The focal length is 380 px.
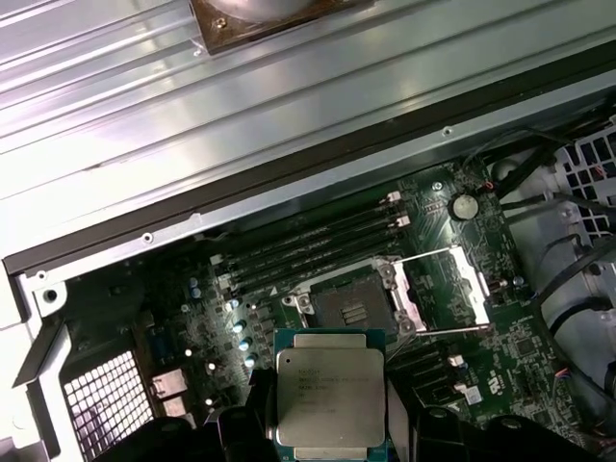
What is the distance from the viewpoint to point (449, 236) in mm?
311

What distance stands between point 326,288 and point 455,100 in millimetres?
183

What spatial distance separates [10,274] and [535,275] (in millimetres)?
359

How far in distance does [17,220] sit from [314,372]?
0.323 metres

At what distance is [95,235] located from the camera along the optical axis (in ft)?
0.541

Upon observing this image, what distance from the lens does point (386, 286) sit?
0.307 m

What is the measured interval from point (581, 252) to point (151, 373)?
36.3 centimetres

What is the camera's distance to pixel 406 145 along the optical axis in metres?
0.165

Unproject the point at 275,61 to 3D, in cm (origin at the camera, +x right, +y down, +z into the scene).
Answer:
(-2.8, -15.4, 33.2)

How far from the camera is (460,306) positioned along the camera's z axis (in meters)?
0.308

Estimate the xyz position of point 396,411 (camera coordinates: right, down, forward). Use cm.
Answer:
(3.1, 6.2, 13.3)

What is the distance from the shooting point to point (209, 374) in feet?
1.013

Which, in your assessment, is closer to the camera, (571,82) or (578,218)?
(571,82)

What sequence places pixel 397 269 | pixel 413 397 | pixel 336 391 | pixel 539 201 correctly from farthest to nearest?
1. pixel 539 201
2. pixel 397 269
3. pixel 336 391
4. pixel 413 397

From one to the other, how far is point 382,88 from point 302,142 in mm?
84

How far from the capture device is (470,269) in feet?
0.853

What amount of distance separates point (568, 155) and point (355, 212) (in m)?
0.179

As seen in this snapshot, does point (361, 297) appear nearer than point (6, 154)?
Yes

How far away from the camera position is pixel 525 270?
0.311 m

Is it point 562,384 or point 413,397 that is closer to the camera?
point 413,397

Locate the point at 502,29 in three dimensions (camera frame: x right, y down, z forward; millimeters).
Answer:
(169, -180, 327)

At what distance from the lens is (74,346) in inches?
7.37

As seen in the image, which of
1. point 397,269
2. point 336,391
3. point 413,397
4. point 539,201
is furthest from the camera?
point 539,201
